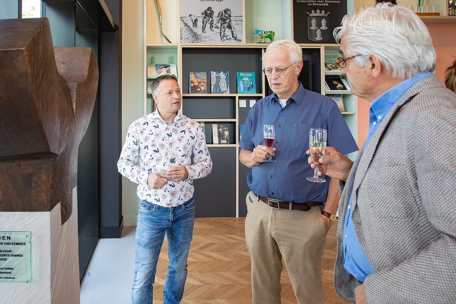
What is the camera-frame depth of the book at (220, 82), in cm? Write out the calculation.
Edge pixels: (220, 71), (220, 93)
Physical size parallel to the image plane ≈ 34.0 cm
Size in the image = 93 - 71 = 22 px
Focal length ≈ 370 px
Distance = focal length * physical size / size in the image = 370 * 34.0 / 22 = 571.8 cm
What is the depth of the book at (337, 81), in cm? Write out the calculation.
Edge pixels: (326, 84), (348, 85)
Physical size parallel to the image plane ≈ 33.9 cm
Size in the image = sqrt((348 - 326)^2 + (85 - 84)^2) = 22 px
Distance = focal length * physical size / size in the image = 370 * 33.9 / 22 = 570.1 cm
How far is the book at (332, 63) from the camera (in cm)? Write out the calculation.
Edge pixels: (332, 55), (332, 70)
Physical size parallel to the image plane ≈ 24.4 cm
Size in the image = 70 - 55 = 15 px
Distance = focal length * physical size / size in the image = 370 * 24.4 / 15 = 601.9 cm
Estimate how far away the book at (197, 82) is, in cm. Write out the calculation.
Edge pixels: (198, 71), (198, 93)
Physical size parallel to the image plane ≈ 32.8 cm
Size in the image = 93 - 71 = 22 px
Distance = focal length * physical size / size in the image = 370 * 32.8 / 22 = 551.6 cm
